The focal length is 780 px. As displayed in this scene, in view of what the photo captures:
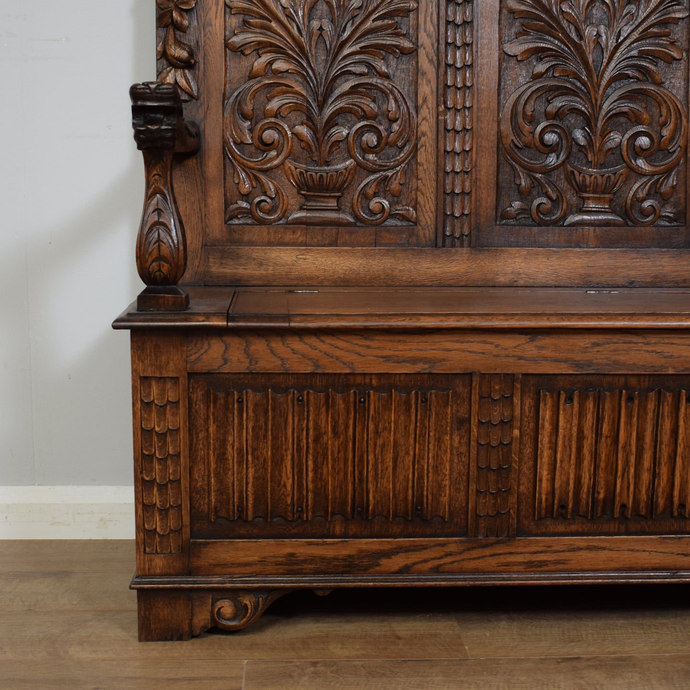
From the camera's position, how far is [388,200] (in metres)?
1.94

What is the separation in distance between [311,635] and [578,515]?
600mm

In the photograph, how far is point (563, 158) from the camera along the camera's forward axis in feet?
6.36

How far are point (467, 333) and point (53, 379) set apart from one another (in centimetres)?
117

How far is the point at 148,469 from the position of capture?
4.99 feet

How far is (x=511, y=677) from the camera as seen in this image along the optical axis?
146 cm

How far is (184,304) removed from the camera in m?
1.49

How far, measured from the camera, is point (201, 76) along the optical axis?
6.12 ft

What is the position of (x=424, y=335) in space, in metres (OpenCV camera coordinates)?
(0.15, -0.02, 1.51)

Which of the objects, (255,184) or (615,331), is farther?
(255,184)

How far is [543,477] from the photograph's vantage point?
1.57 meters

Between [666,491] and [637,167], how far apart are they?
2.72ft

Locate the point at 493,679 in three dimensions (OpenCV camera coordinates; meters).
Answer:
(0.28, 0.62, 1.45)

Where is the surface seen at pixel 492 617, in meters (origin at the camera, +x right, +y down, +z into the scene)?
(0.32, 0.59, 1.69)

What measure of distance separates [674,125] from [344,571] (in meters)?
1.34

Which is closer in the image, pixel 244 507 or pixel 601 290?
pixel 244 507

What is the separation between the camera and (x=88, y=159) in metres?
2.01

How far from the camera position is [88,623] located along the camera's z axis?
5.41ft

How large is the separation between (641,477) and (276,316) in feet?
2.63

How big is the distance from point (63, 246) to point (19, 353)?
308 mm

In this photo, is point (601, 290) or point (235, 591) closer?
point (235, 591)
